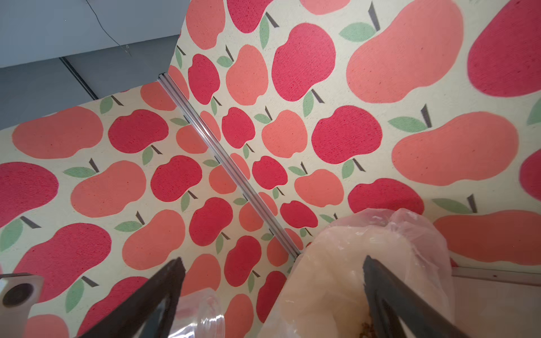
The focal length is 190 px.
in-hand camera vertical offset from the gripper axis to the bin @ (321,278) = down: 0.302 m
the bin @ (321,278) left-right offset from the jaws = right: 0.106 m
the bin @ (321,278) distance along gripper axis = 0.200 m
